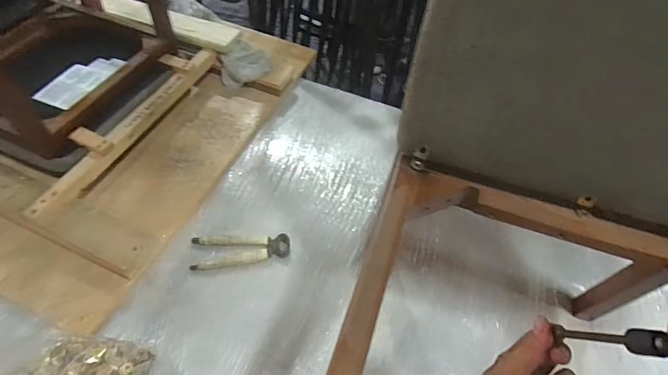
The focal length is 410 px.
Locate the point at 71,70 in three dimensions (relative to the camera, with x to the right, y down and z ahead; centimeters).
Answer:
(-64.1, -28.6, 100.5)

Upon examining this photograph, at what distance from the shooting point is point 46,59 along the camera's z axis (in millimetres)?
1027

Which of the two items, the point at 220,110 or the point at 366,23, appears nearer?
the point at 220,110

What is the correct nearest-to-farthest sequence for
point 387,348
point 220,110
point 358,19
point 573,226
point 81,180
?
point 573,226, point 387,348, point 81,180, point 220,110, point 358,19

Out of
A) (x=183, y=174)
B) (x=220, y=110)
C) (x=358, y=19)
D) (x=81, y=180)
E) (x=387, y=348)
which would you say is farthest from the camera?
(x=358, y=19)

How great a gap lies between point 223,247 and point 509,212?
571mm

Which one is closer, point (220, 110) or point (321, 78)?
point (220, 110)

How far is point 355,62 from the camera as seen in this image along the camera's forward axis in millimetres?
1518

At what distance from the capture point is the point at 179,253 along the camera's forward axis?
818mm

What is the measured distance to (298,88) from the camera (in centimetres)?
116.5

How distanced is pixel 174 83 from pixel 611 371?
1.08 meters

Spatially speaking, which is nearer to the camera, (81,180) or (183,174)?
(81,180)

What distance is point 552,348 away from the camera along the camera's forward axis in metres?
0.35

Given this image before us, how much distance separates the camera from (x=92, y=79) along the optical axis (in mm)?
993

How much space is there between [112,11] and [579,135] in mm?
1205

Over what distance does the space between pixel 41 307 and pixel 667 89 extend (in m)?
0.97

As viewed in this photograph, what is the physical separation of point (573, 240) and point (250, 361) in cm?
54.9

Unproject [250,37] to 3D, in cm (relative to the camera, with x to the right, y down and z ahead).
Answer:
(-24.8, -44.8, 122.4)

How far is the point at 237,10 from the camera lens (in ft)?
8.63

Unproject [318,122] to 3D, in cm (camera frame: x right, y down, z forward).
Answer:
(-4.2, -17.2, 108.9)

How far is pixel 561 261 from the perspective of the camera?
0.85 meters

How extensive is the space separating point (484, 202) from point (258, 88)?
2.705ft

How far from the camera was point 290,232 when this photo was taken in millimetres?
880
